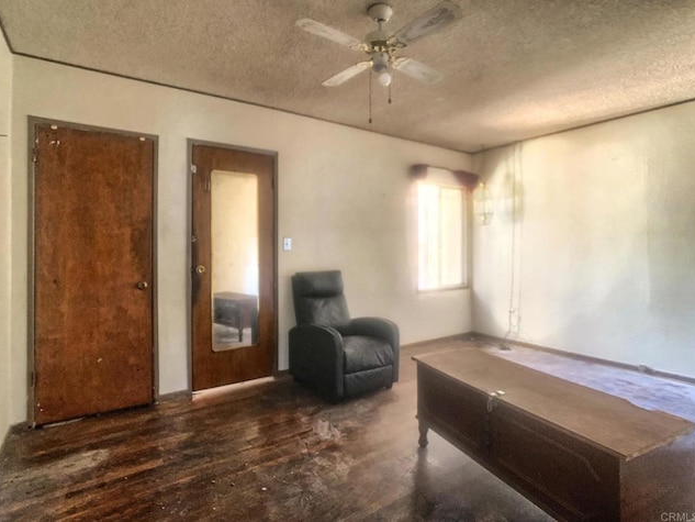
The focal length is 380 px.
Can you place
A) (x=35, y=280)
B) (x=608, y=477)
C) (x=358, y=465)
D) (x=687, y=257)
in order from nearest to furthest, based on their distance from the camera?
(x=608, y=477) < (x=358, y=465) < (x=35, y=280) < (x=687, y=257)

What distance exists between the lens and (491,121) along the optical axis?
3.99 m

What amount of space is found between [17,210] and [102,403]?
148 cm

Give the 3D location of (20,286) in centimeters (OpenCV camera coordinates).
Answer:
(-219, 17, 253)

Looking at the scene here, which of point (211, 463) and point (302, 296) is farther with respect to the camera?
point (302, 296)

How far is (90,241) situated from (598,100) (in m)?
4.39

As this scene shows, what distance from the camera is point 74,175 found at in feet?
8.80

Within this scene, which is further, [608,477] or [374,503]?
[374,503]

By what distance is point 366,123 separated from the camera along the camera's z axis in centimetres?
404

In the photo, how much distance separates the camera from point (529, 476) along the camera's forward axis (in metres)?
1.63

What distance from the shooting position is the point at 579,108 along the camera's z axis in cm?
360

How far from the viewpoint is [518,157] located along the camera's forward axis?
4770mm

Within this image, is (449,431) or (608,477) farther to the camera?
(449,431)

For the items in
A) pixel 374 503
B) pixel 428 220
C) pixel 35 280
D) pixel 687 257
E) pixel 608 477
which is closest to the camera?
pixel 608 477

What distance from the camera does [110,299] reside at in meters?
2.83

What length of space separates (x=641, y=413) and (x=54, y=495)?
9.05ft

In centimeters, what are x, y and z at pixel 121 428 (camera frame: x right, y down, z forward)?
(-157, 116, 262)

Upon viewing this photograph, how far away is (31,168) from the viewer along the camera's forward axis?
100 inches

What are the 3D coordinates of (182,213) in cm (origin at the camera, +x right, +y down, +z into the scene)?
(-136, -39, 311)

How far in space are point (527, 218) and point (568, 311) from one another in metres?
1.20

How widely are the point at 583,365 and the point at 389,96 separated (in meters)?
3.39

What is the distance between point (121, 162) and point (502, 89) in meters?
3.10

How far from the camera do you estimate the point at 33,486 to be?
1958 millimetres
